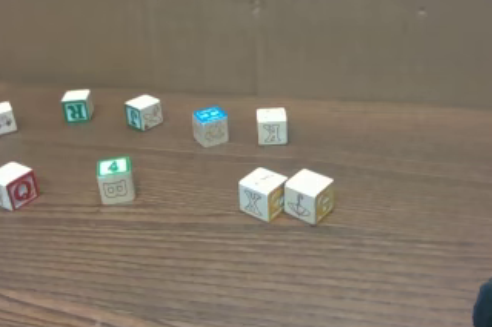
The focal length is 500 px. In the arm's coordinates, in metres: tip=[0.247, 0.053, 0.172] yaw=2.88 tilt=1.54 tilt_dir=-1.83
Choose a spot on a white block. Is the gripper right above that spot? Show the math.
White block: pixel (262, 184)
Spot straight below the gripper: below the picture
Offset right in the picture ≈ 0.011 m
Offset up in the picture ≈ 0.273 m
Picture right, in the arm's axes = (cos(yaw), sin(yaw)) = (cos(2.88), sin(2.88)) = (-0.966, 0.259)
Picture up, in the arm's axes = (-sin(yaw), cos(yaw)) = (-0.259, -0.966)
Move = offset right × picture right + offset up × picture up = 0.011 × (-0.966, 0.259) + 0.273 × (-0.259, -0.966) = (-0.081, -0.261) m
Goal = tip + move = (0.247, 0.053) + (-0.081, -0.261) = (0.166, -0.208) m
Length of the move = √((-0.081)² + (-0.261)²) = 0.273 m
Lined up (within 0.02 m)? 0.273 ≥ 0.02, so no
